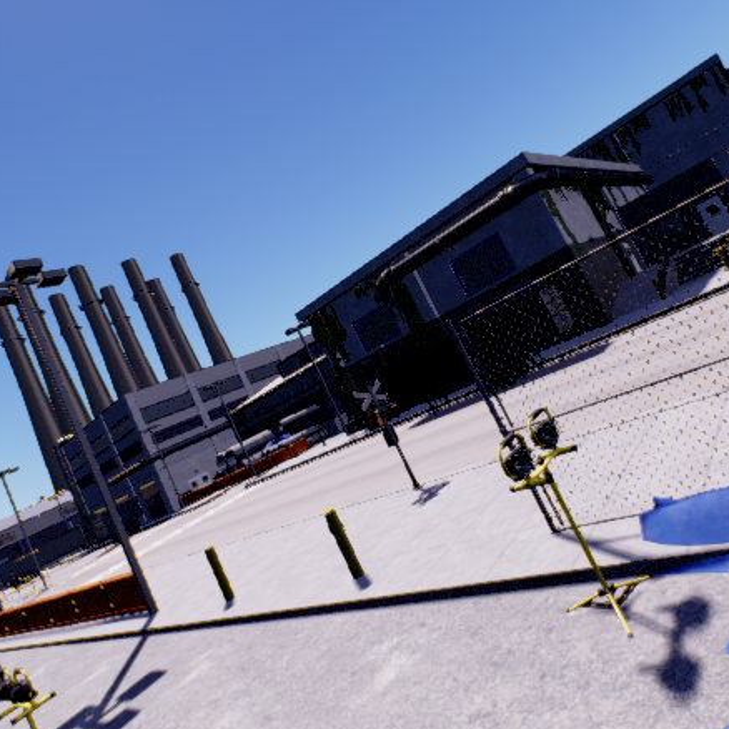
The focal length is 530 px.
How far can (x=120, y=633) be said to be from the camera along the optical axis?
1475 cm

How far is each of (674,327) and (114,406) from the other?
214 feet

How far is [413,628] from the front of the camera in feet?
22.9

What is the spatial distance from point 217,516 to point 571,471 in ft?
98.9

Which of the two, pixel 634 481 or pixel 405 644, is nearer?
pixel 405 644

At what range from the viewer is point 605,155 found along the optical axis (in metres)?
52.9

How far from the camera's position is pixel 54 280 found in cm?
1595

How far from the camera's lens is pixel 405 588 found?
791 cm

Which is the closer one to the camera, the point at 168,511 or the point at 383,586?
the point at 383,586

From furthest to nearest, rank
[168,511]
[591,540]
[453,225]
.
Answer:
[168,511] → [453,225] → [591,540]

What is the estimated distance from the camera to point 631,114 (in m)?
49.4

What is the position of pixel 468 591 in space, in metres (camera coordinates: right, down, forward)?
(1.34, 2.84, 7.02)

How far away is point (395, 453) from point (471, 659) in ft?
58.0

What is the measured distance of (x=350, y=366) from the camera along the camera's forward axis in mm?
42231

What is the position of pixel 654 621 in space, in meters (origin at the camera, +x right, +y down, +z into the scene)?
(2.55, 2.21, 4.77)

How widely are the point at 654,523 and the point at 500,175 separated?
27299mm

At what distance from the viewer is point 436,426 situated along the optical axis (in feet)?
82.0

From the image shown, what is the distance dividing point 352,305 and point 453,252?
9831mm

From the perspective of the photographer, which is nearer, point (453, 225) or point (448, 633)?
point (448, 633)

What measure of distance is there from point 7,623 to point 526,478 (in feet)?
94.4

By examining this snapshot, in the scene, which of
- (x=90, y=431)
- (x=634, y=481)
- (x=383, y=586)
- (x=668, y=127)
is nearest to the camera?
(x=634, y=481)

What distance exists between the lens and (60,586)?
42.5m

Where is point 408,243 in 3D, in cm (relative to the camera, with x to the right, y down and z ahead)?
(300, -813, 3455)
